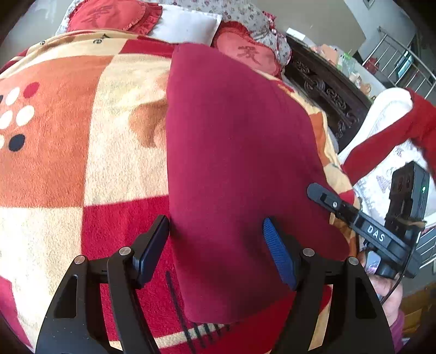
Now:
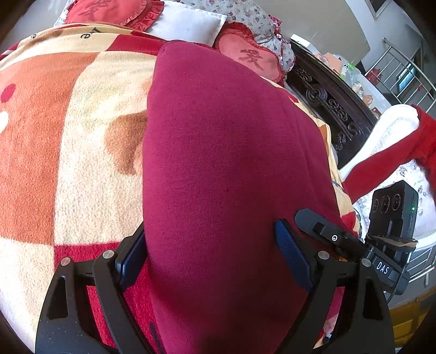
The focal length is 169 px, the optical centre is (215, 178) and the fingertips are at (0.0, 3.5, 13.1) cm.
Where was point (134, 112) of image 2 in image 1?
[152, 101]
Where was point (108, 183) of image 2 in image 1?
[133, 154]
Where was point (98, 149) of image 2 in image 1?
[124, 129]
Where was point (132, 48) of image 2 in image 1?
[142, 51]
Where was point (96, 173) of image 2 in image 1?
[122, 147]
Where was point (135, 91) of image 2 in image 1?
[150, 85]
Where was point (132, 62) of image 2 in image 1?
[144, 62]
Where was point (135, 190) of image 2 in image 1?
[155, 158]
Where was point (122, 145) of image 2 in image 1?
[143, 125]
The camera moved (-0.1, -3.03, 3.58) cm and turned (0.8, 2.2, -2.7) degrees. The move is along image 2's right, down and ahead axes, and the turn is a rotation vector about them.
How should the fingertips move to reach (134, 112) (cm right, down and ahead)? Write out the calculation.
In image 1: (152, 101)
Lens distortion: too large to triangulate
Depth ≈ 13.5 cm
Right of the camera ≈ -7.6 cm
Down from the camera ≈ -6.1 cm
Offset = (right, down, depth) − fingertips = (-7.6, -6.1, 13.5) − (0.0, 3.5, 13.1) = (-7.6, -9.6, 0.4) cm
Is that point where the fingertips would close? no
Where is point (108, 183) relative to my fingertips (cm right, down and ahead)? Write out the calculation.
In image 1: (133, 154)
Lens distortion: too large to triangulate
Depth ≈ 11.7 cm
Right of the camera ≈ -8.7 cm
Down from the camera ≈ 0.4 cm
Offset = (right, down, depth) − fingertips = (-8.7, 0.4, 11.7) − (0.0, 3.5, 13.1) = (-8.7, -3.1, -1.4) cm
Is that point where the fingertips would close? no
